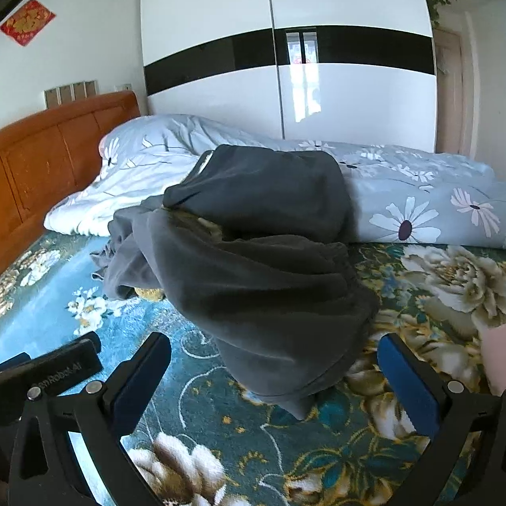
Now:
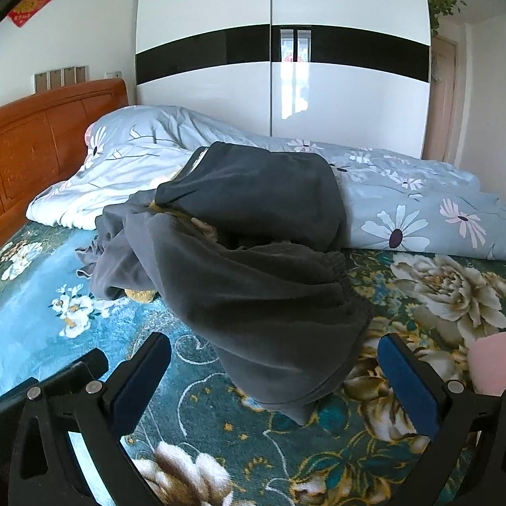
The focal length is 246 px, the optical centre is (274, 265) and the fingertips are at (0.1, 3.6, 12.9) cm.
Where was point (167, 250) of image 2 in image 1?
[164, 245]
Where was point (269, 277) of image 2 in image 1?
[266, 268]
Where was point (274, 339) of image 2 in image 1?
[273, 330]
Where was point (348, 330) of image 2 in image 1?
[350, 321]
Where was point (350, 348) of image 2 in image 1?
[351, 340]
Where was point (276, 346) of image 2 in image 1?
[274, 338]
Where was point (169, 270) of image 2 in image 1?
[166, 264]
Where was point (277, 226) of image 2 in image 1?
[281, 222]
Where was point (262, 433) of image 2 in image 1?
[259, 426]
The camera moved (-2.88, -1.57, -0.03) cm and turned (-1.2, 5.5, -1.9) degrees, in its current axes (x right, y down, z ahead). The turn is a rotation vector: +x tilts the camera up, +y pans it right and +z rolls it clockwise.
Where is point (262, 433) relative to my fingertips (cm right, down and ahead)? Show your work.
In image 1: (259, 426)
Lens distortion: significant, but it mostly cancels in the depth
Without the rotation = (259, 426) rotated by (1.2, -5.5, 1.9) degrees = (230, 420)
Disparity in x = 230 - 262 = -32 px
Pixels from centre = 230 - 274 = -44 px
Depth = (focal length · move right - pixels from centre · move ahead) / disparity = (246 · (-2.88) - (-44) · (-0.03)) / (-32) = (-708.48 - 1.32) / (-32) = -709.8 / (-32) = 22.2 cm
Right of the camera ≈ -1.3 cm
Down from the camera ≈ 18.3 cm
From the fingertips = (right, down, depth) - fingertips = (-1.3, 18.3, 22.2) - (0.1, 3.6, 12.9) = (-1.4, 14.7, 9.3) cm
Between the fingers? no
